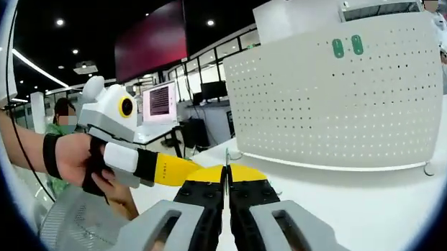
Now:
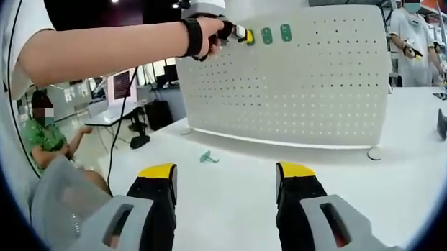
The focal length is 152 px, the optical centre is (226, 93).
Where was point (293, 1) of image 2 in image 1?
[327, 14]
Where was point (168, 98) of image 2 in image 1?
[204, 116]
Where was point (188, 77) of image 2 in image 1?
[242, 95]
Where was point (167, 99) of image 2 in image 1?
[203, 117]
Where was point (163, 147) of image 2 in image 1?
hidden
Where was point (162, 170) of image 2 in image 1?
on the gripper
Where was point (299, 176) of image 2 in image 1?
on the gripper
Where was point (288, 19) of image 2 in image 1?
[358, 30]
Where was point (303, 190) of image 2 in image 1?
on the gripper
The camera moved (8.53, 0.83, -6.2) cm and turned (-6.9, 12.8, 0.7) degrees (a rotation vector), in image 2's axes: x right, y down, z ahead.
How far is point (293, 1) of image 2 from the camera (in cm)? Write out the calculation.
Match in image 1: (327, 14)
Lens distortion: too large to triangulate
Depth ≈ 218.1 cm
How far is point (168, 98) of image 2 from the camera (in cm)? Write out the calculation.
Match in image 1: (204, 116)
Lens distortion: small
With the camera's turn undone = (204, 116) rotated by (6.9, -12.8, -0.7) degrees = (168, 99)
Parallax in y = 99 - 98 = 1 px, too small to triangulate
Depth ≈ 256.4 cm
